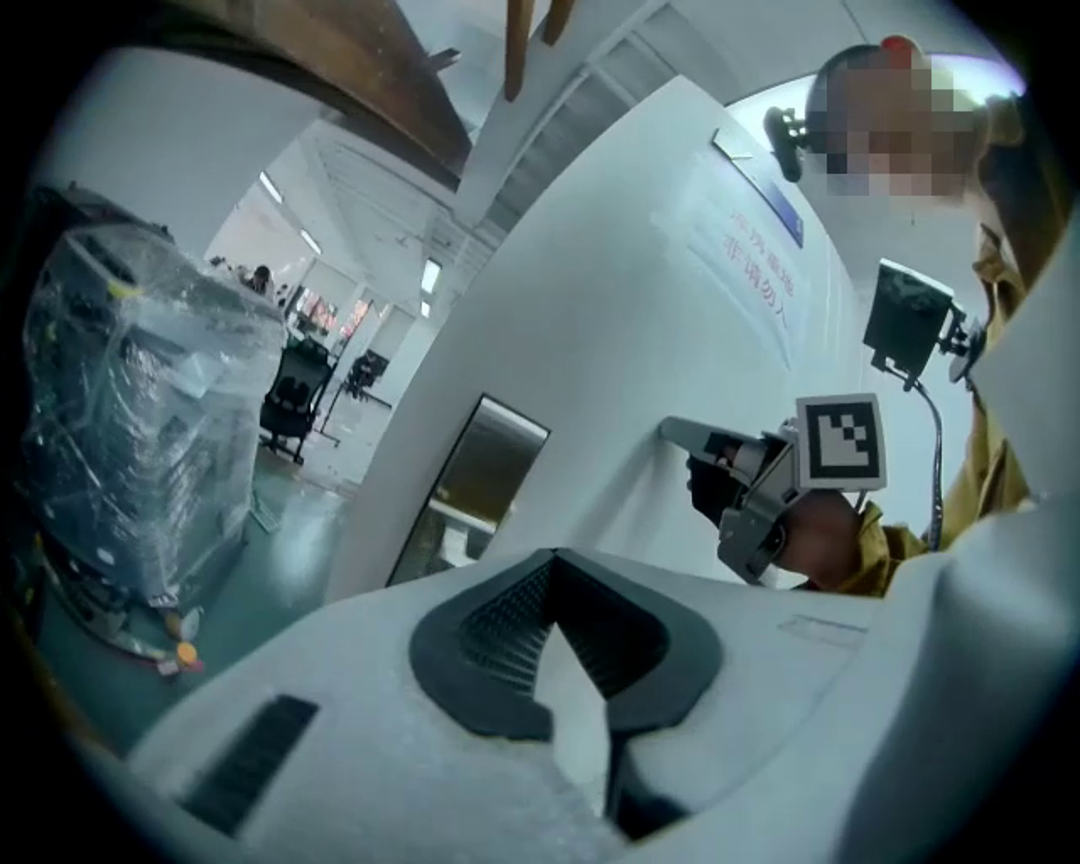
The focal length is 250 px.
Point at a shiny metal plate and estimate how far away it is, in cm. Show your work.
Position in the image: (481, 486)
Edges: (432, 485), (500, 522)
Size in pixels = sqrt((500 - 432)^2 + (522 - 485)^2) = 77 px
Actual size ≈ 6.8 cm
Depth = focal length * actual size / size in pixels = 250 * 6.8 / 77 = 22.1 cm
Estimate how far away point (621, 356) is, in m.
0.24
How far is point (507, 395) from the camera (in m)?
0.22
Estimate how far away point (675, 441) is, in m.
0.23
